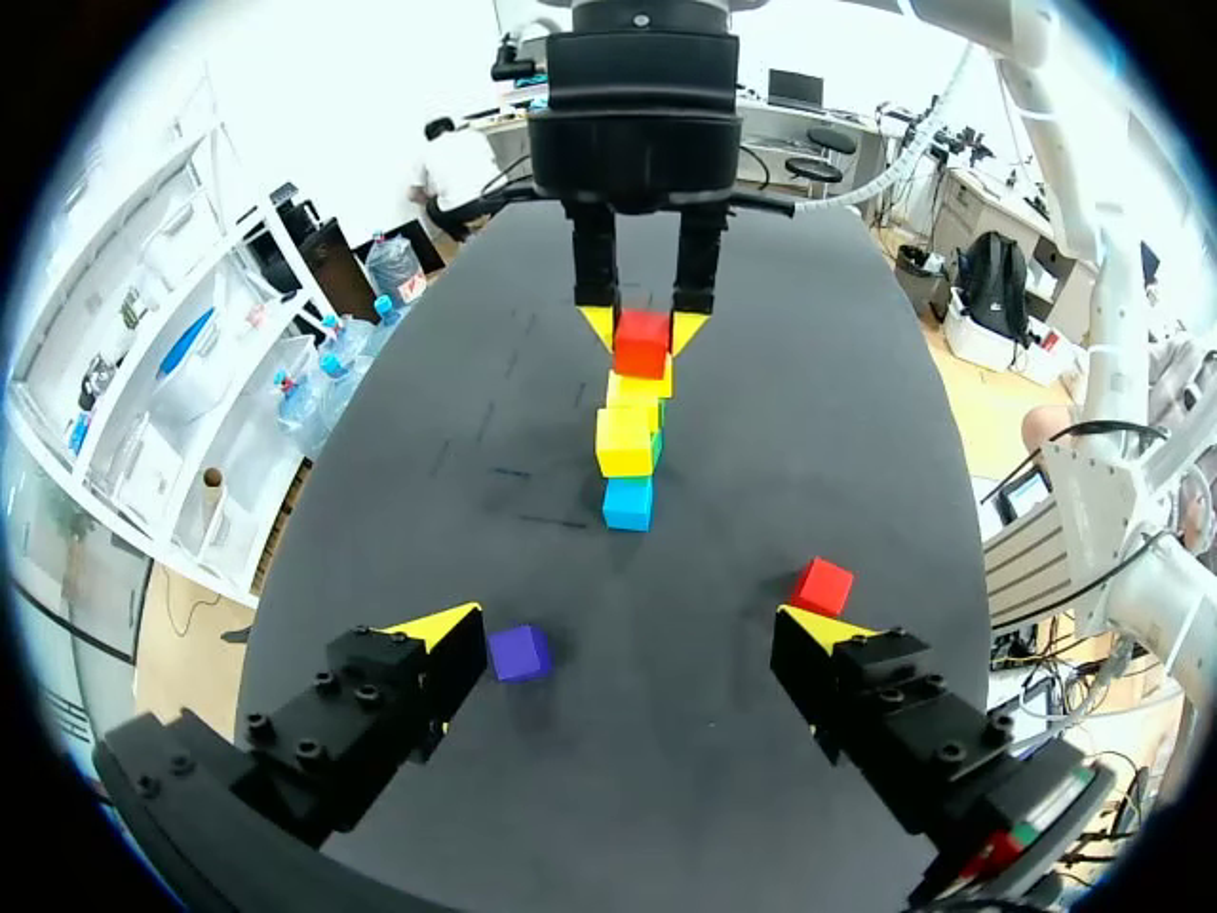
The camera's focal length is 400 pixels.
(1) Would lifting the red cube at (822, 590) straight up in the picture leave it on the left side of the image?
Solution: no
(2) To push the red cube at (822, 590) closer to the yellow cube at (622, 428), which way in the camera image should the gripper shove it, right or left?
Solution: left
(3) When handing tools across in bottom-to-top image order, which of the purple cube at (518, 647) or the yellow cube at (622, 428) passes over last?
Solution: the yellow cube
